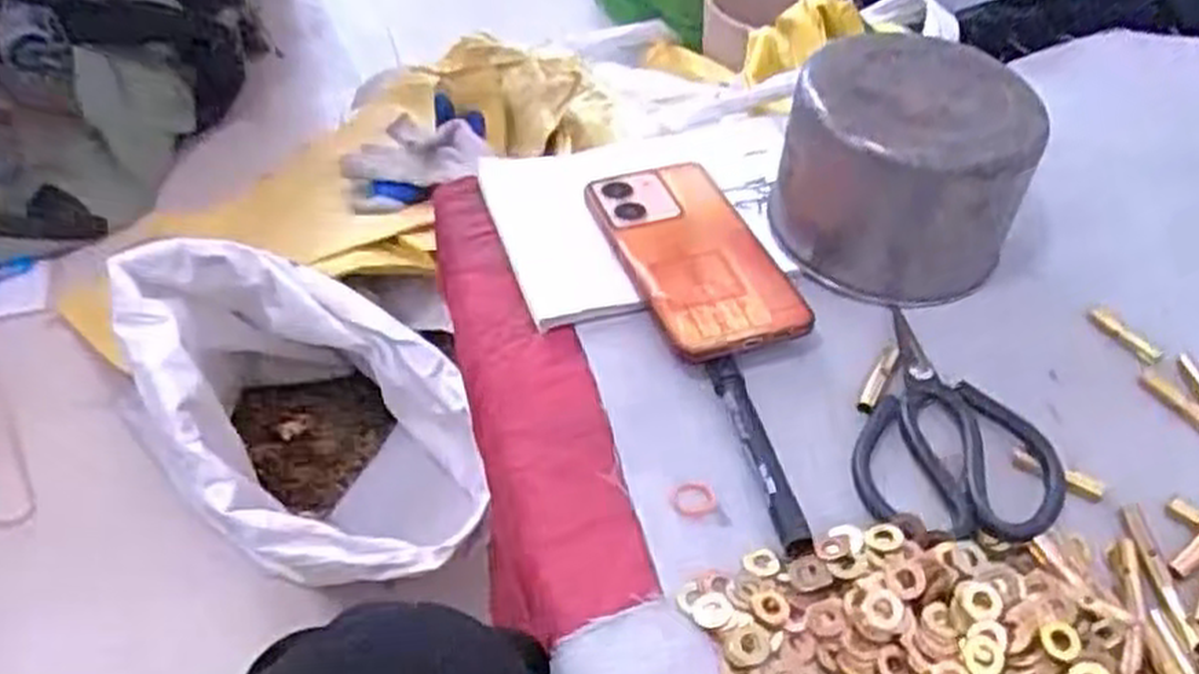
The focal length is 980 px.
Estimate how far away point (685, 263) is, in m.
0.543
